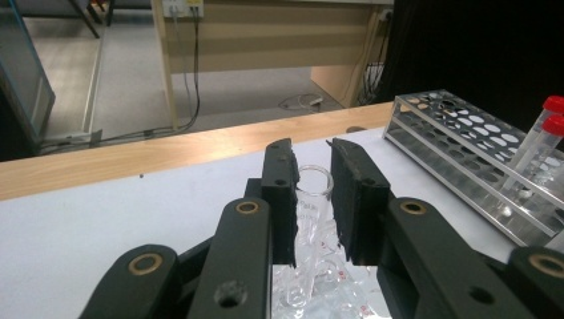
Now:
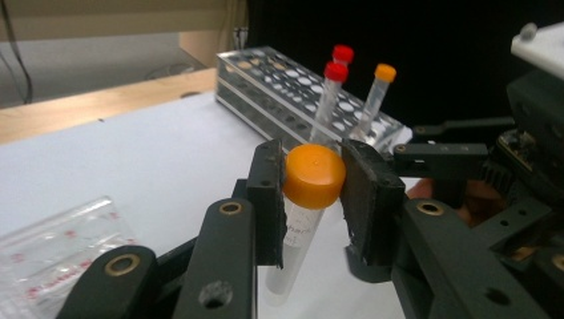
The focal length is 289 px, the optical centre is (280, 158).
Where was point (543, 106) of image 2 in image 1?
out of view
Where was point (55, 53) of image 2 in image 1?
[214, 81]
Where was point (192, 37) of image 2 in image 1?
[323, 71]
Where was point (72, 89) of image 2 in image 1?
[223, 111]
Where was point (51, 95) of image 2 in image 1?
[208, 114]
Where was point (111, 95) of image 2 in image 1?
[290, 123]
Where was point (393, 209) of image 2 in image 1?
on the gripper
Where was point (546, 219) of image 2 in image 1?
out of view
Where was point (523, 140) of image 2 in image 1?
out of view
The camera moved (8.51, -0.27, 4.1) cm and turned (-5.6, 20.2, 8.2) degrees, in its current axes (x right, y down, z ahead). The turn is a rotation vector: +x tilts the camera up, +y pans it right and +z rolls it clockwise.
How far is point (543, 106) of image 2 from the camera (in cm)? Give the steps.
In image 1: out of view, so can't triangulate
Estimated depth ≈ 13.8 cm
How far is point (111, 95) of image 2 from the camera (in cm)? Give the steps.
In image 1: (290, 123)
Lens distortion: small
Without the rotation = (290, 123) rotated by (5.6, -20.2, -8.2) degrees = (177, 97)
Disparity in x = 177 − 111 = 66 px
Pixels from centre = 177 − 280 = -103 px
Depth = (focal length × move right − pixels from centre × move ahead) ÷ disparity = (289 × 8.51 − (-103) × 4.1) ÷ 66 = (2459.39 − (-422.3)) ÷ 66 = 2881.69 ÷ 66 = 43.7 cm
